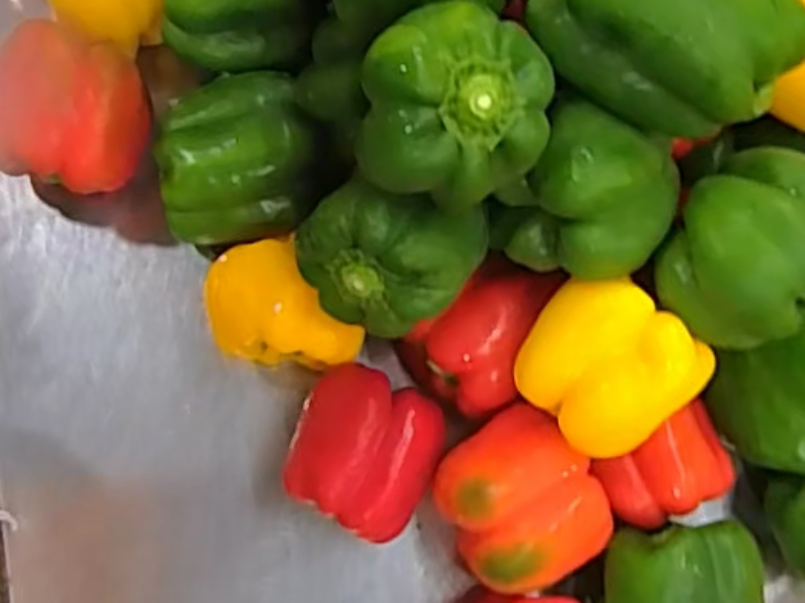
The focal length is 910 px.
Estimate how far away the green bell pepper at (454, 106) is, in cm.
42.8
